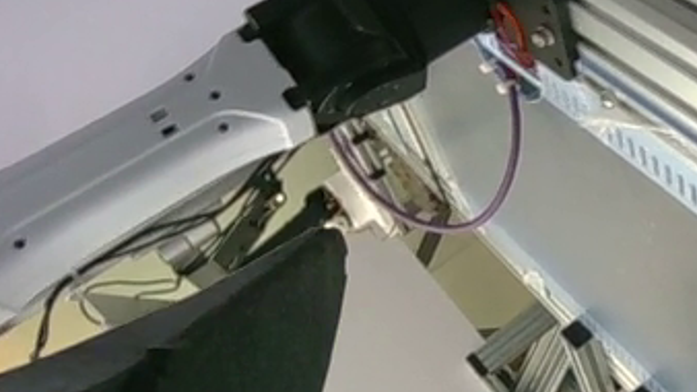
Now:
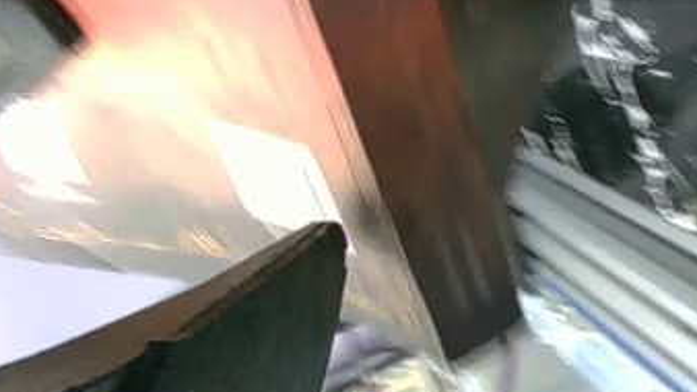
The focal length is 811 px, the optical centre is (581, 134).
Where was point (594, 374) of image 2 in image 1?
[638, 157]
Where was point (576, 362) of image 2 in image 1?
[610, 142]
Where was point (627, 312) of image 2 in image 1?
out of view
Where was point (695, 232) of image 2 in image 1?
out of view
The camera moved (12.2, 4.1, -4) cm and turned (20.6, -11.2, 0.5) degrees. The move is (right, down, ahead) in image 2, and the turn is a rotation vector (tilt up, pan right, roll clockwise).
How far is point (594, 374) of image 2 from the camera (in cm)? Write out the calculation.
Same point in image 1: (638, 157)
Lens distortion: small
Without the rotation = (638, 157) rotated by (-20.6, 11.2, -0.5) degrees = (817, 472)
Shift in x = 817 − 594 = 223 px
Pixels from centre = 817 − 581 = 236 px
Depth = (focal length × move right − pixels from centre × move ahead) / shift = (811 × 12.2 − 236 × (-4)) / 223 = (9894.2 − (-944)) / 223 = 10838.2 / 223 = 48.6 cm
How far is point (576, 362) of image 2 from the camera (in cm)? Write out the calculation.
Same point in image 1: (610, 142)
Lens distortion: small
Without the rotation = (610, 142) rotated by (-20.6, 11.2, -0.5) degrees = (783, 453)
Shift in x = 783 − 576 = 207 px
Pixels from centre = 783 − 581 = 202 px
Depth = (focal length × move right − pixels from centre × move ahead) / shift = (811 × 12.2 − 202 × (-4)) / 207 = (9894.2 − (-808)) / 207 = 10702.2 / 207 = 51.7 cm
